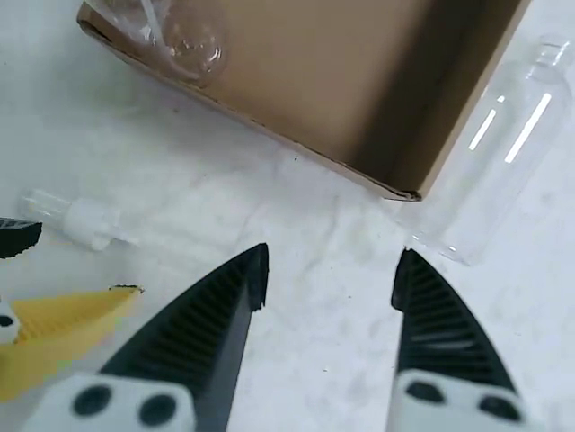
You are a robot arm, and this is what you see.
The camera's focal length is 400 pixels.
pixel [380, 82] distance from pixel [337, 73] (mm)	24
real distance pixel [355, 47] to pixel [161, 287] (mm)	170
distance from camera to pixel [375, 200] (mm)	226
